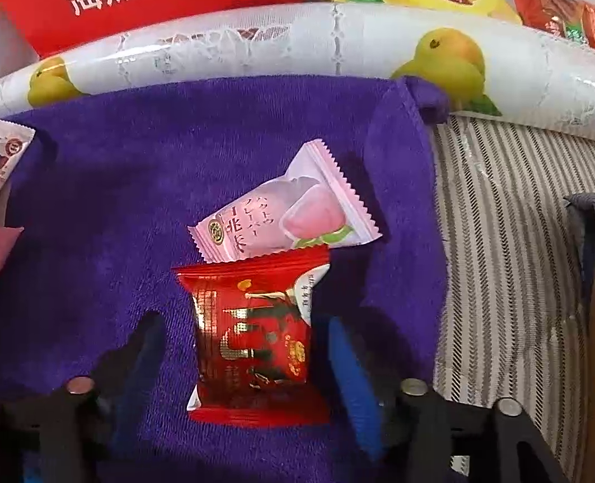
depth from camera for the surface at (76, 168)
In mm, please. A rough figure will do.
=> 196 mm
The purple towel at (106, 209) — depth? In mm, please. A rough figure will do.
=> 178 mm
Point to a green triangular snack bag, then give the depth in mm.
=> Not found
